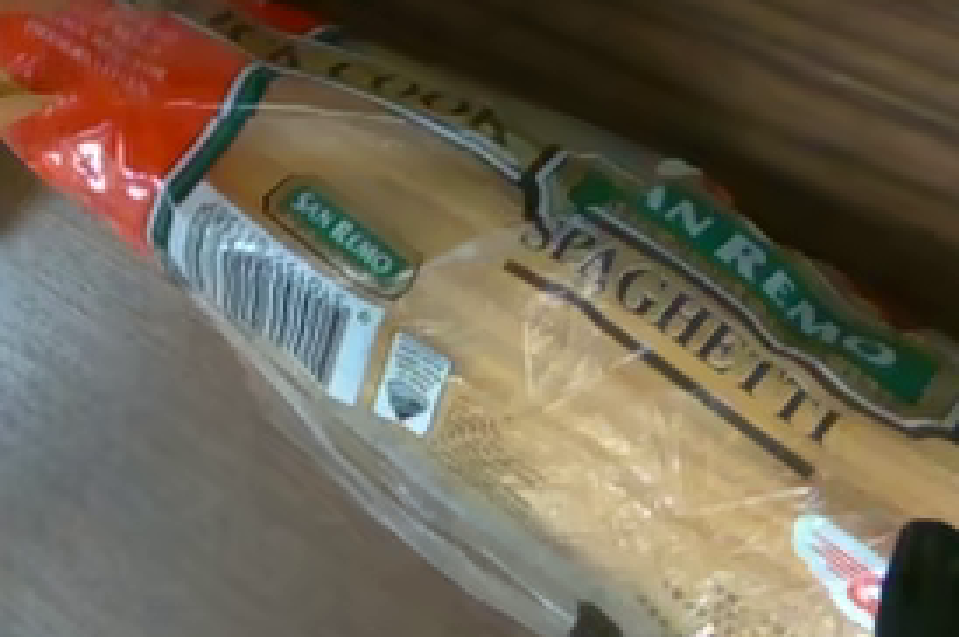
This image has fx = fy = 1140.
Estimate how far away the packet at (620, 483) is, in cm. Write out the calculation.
Real size ~ 7.2 cm
Edge pixels: (533, 622), (773, 243)
Apparent size = sqrt((773 - 533)**2 + (622 - 243)**2) = 449 px
Distance from the camera = focal length * real size / apparent size = 1140 * 7.2 / 449 = 18.3 cm
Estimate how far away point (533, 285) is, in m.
0.177
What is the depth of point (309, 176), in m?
0.195
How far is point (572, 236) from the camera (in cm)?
17.8
